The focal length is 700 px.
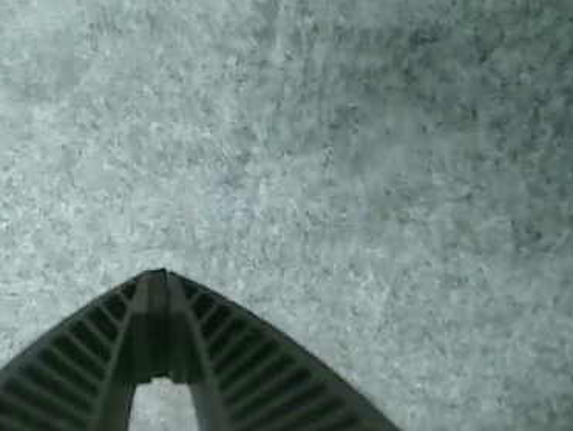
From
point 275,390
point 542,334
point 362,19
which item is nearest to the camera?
point 275,390

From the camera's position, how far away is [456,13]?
7.72 inches

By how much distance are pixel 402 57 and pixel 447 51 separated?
0.040 ft

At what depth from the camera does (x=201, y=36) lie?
0.640 ft

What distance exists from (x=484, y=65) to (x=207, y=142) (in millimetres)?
80

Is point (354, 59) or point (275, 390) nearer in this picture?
point (275, 390)

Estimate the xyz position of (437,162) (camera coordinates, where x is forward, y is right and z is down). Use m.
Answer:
(0.205, 0.043, -0.015)

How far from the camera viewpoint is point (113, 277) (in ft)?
0.690

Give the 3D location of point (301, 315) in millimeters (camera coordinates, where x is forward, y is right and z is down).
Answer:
(215, 4, 30)

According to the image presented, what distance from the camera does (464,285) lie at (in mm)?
214

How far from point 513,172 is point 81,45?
0.129 metres

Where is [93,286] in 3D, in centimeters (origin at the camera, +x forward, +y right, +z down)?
(21.1, -5.9, 2.2)

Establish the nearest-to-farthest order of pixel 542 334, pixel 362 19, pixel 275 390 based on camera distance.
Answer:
pixel 275 390 → pixel 362 19 → pixel 542 334

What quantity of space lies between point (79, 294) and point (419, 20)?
0.421ft

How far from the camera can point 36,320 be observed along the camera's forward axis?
21.3cm

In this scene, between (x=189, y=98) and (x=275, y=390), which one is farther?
(x=189, y=98)

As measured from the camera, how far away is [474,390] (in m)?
0.221

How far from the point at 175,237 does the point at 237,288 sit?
0.080 ft

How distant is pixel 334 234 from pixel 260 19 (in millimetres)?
66

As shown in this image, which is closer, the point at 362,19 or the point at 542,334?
the point at 362,19

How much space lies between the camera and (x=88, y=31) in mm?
194

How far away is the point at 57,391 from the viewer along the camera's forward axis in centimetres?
9.6

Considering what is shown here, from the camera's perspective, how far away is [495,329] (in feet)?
0.712
